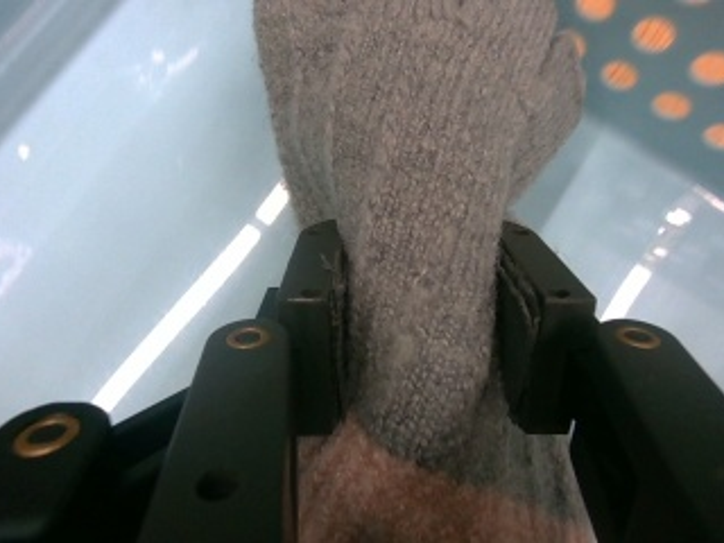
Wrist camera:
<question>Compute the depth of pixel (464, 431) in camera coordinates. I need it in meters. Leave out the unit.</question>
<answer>0.085</answer>
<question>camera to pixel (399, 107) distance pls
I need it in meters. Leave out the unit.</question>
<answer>0.090</answer>
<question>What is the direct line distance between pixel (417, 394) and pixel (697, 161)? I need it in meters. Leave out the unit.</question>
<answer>0.110</answer>
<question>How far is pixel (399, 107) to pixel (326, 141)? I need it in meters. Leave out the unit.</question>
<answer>0.016</answer>
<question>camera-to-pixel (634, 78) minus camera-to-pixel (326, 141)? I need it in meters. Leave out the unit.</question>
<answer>0.026</answer>
